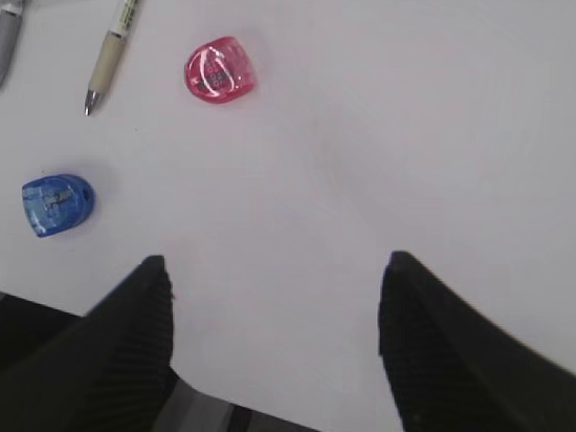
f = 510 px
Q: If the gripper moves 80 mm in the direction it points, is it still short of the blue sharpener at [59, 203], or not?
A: Yes
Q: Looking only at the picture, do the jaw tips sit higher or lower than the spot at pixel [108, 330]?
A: Higher
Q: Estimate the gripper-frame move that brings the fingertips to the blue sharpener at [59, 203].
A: Left 131 mm, down 87 mm and forward 189 mm
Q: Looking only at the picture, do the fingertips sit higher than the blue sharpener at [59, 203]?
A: No
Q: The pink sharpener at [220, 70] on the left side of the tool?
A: Yes
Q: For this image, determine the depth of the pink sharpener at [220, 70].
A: 318 mm
